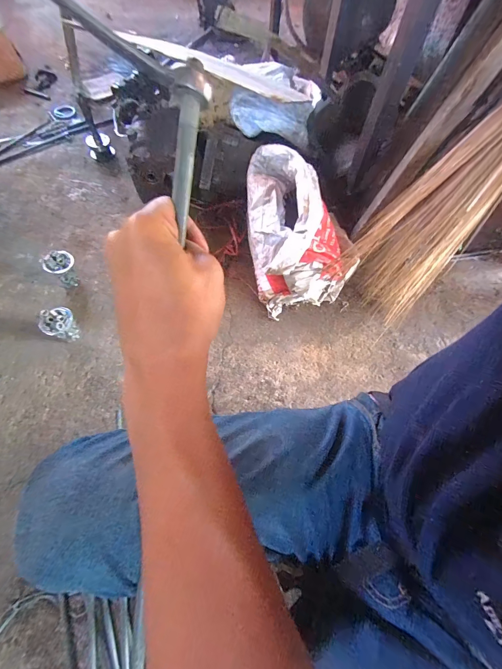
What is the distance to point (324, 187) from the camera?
1.054m

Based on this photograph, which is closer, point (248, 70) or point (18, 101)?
point (248, 70)

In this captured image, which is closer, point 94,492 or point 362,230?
point 94,492

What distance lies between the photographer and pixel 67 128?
1195mm

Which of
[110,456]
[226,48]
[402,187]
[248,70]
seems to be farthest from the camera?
[226,48]

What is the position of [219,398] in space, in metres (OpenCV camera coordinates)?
(-0.078, 0.157, 0.745)

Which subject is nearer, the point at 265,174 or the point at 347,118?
the point at 265,174

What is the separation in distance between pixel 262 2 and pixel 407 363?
2064 mm

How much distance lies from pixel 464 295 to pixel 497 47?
571 mm

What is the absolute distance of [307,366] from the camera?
0.792m

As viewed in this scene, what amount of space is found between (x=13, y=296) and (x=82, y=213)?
0.351m

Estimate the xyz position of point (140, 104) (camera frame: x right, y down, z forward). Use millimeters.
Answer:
(-409, -849, 1114)

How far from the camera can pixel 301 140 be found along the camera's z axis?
1022 mm

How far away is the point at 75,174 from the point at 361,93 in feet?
3.301

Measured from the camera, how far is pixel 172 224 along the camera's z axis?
0.631 ft

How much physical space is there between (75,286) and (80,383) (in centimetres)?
29.7

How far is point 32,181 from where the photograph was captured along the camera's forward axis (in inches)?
41.54

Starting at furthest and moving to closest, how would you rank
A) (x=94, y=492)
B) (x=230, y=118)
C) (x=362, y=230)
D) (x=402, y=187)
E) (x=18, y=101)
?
(x=18, y=101) > (x=230, y=118) > (x=362, y=230) > (x=402, y=187) > (x=94, y=492)

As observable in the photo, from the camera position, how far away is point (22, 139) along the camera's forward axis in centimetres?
116.1

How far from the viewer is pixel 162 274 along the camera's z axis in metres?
0.173

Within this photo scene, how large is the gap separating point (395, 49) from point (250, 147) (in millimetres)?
624

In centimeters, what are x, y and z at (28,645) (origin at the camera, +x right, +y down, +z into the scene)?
(-40.1, 56.0, 54.2)

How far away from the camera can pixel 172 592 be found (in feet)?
0.400
